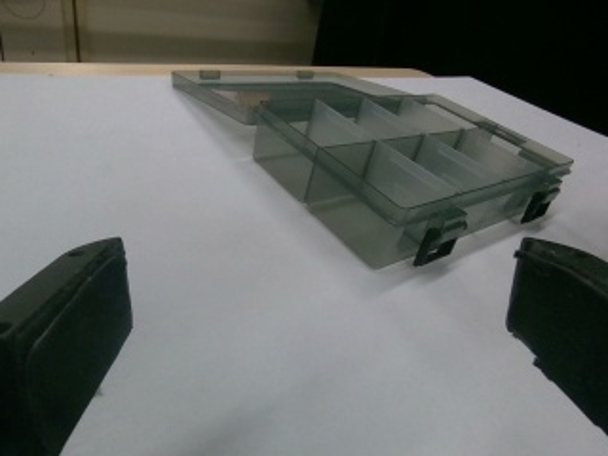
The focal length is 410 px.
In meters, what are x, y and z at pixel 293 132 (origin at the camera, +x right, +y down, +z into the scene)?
(-0.007, -0.056, 0.243)

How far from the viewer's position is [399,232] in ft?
0.68

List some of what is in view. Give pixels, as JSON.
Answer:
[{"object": "clear grey compartment box", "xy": [405, 160]}]

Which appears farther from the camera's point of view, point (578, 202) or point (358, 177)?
point (578, 202)

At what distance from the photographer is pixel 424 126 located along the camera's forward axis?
0.34 meters

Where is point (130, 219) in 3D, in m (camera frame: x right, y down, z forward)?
(-0.091, -0.004, 0.209)

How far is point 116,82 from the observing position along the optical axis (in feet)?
1.12

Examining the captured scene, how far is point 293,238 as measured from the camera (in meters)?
0.23

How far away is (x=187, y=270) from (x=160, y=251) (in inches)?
0.72

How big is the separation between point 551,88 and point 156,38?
1.25 meters

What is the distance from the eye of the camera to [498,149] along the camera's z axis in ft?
0.98

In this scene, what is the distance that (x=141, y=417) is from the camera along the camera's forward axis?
0.435ft

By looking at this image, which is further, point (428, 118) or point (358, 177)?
point (428, 118)

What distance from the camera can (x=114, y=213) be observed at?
0.21 m

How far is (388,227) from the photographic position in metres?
0.20

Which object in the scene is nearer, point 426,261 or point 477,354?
point 477,354

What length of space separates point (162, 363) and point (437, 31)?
1.34 meters

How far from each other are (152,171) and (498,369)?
21.3 cm
